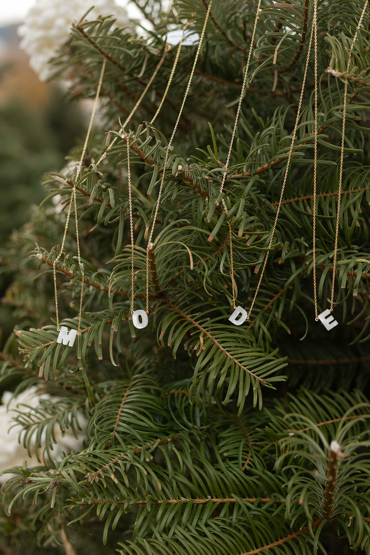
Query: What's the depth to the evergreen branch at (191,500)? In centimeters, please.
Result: roughly 33.5 cm
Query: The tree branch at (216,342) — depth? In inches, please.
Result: roughly 12.9 in
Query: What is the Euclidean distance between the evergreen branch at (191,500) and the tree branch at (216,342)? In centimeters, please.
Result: roughly 8.8 cm
